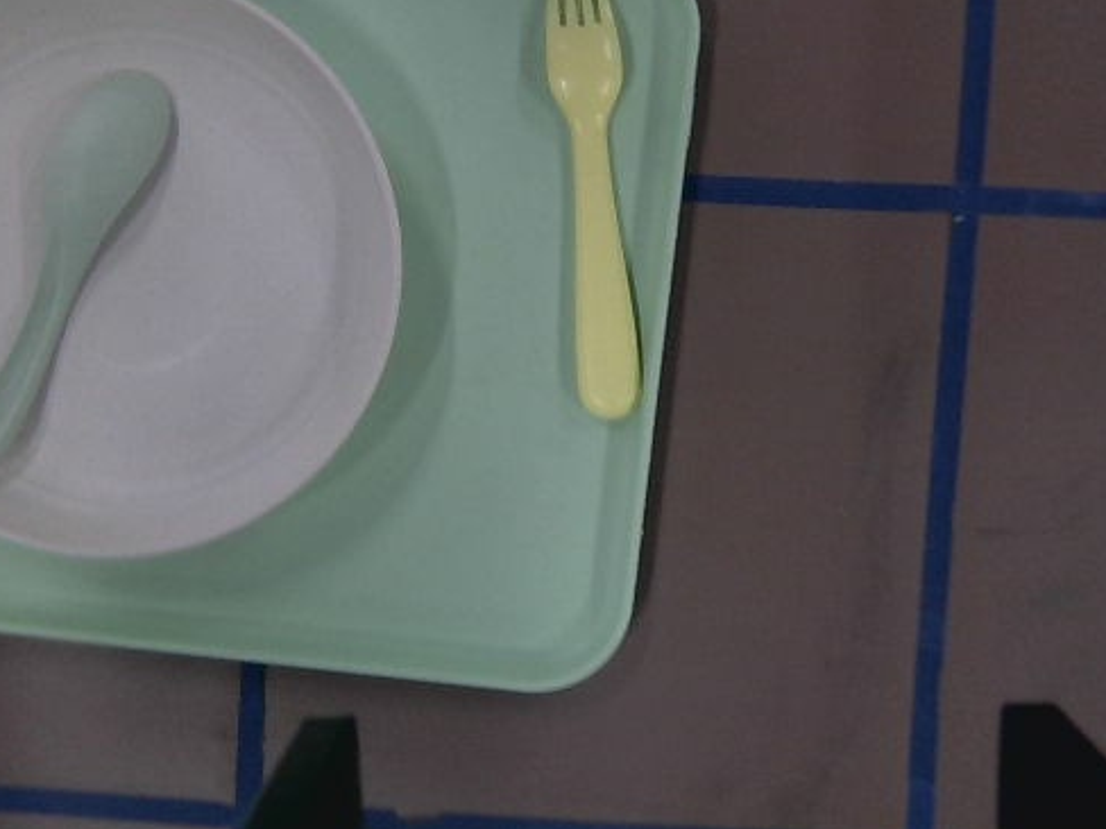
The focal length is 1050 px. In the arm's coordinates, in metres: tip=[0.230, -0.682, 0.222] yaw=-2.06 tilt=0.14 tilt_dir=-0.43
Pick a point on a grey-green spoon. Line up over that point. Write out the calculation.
Grey-green spoon: at (107, 143)
Where the gripper would land: (640, 543)
Error right in the picture ~ -0.179 m
Error up in the picture ~ 0.142 m
Picture right, in the arm's axes = (cos(yaw), sin(yaw)) = (cos(-2.06), sin(-2.06)) = (-0.470, -0.883)
Picture up, in the arm's axes = (-sin(yaw), cos(yaw)) = (0.883, -0.470)
Move = error right * picture right + error up * picture up = -0.179 * (-0.470, -0.883) + 0.142 * (0.883, -0.470) = (0.210, 0.091) m
New position = tip + move = (0.230, -0.682) + (0.210, 0.091) = (0.440, -0.591) m
Distance to move = sqrt(0.210**2 + 0.091**2) = 0.229 m
Lined up to begin with (within 0.02 m)? 0.229 >= 0.02, so no
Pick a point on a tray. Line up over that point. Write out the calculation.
Tray: at (461, 551)
Where the gripper would land: (640, 543)
Error right in the picture ~ -0.065 m
Error up in the picture ~ -0.003 m
Picture right, in the arm's axes = (cos(yaw), sin(yaw)) = (cos(-2.06), sin(-2.06)) = (-0.470, -0.883)
Picture up, in the arm's axes = (-sin(yaw), cos(yaw)) = (0.883, -0.470)
Move = error right * picture right + error up * picture up = -0.065 * (-0.470, -0.883) + (-0.003) * (0.883, -0.470) = (0.028, 0.059) m
New position = tip + move = (0.230, -0.682) + (0.028, 0.059) = (0.258, -0.623) m
Distance to move = sqrt(0.028**2 + 0.059**2) = 0.065 m
Lined up to begin with (within 0.02 m)? 0.065 >= 0.02, so no
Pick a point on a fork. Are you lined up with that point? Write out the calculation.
Fork: at (581, 35)
Where the gripper would land: (640, 543)
Error right in the picture ~ -0.016 m
Error up in the picture ~ 0.177 m
Picture right, in the arm's axes = (cos(yaw), sin(yaw)) = (cos(-2.06), sin(-2.06)) = (-0.470, -0.883)
Picture up, in the arm's axes = (-sin(yaw), cos(yaw)) = (0.883, -0.470)
Move = error right * picture right + error up * picture up = -0.016 * (-0.470, -0.883) + 0.177 * (0.883, -0.470) = (0.164, -0.069) m
New position = tip + move = (0.230, -0.682) + (0.164, -0.069) = (0.394, -0.751) m
Distance to move = sqrt(0.164**2 + (-0.069)**2) = 0.178 m
Lined up (within 0.02 m)? 0.178 >= 0.02, so no
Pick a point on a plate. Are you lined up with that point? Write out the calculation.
Plate: at (230, 336)
Where the gripper would land: (640, 543)
Error right in the picture ~ -0.145 m
Error up in the picture ~ 0.076 m
Picture right, in the arm's axes = (cos(yaw), sin(yaw)) = (cos(-2.06), sin(-2.06)) = (-0.470, -0.883)
Picture up, in the arm's axes = (-sin(yaw), cos(yaw)) = (0.883, -0.470)
Move = error right * picture right + error up * picture up = -0.145 * (-0.470, -0.883) + 0.076 * (0.883, -0.470) = (0.135, 0.092) m
New position = tip + move = (0.230, -0.682) + (0.135, 0.092) = (0.365, -0.590) m
Distance to move = sqrt(0.135**2 + 0.092**2) = 0.163 m
Lined up (within 0.02 m)? 0.163 >= 0.02, so no
